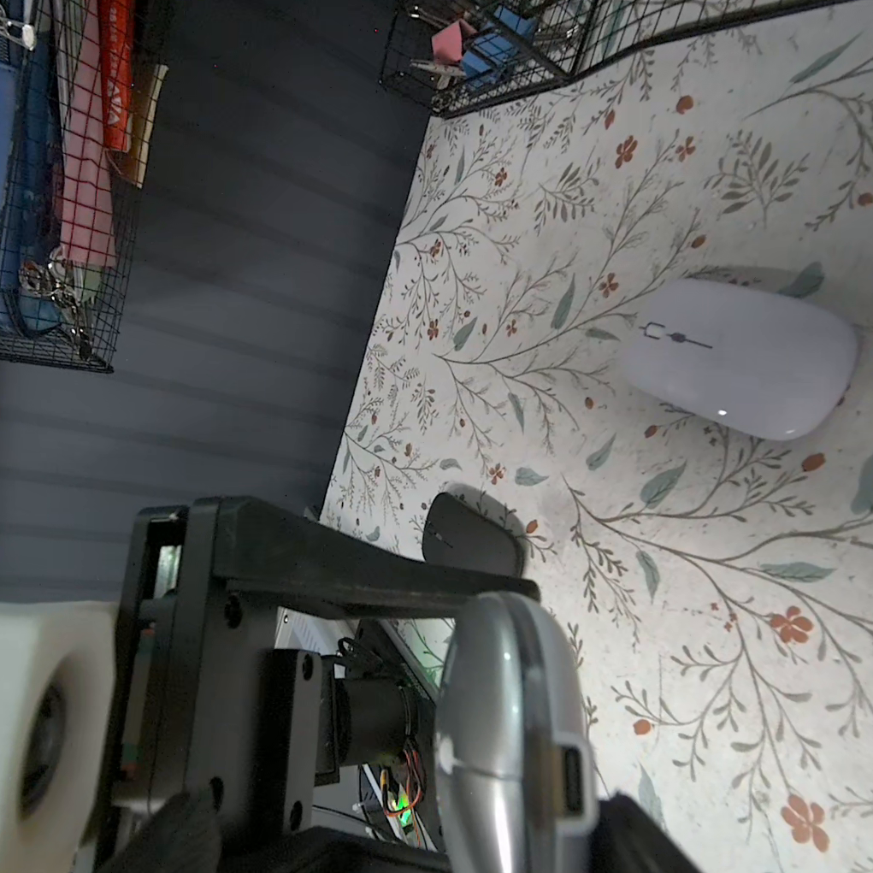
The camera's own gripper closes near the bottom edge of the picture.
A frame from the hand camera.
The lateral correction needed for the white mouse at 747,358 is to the right.
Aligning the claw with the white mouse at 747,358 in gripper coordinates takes 0.151 meters to the right and 0.025 meters up.
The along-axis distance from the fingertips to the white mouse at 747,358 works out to 0.194 meters.
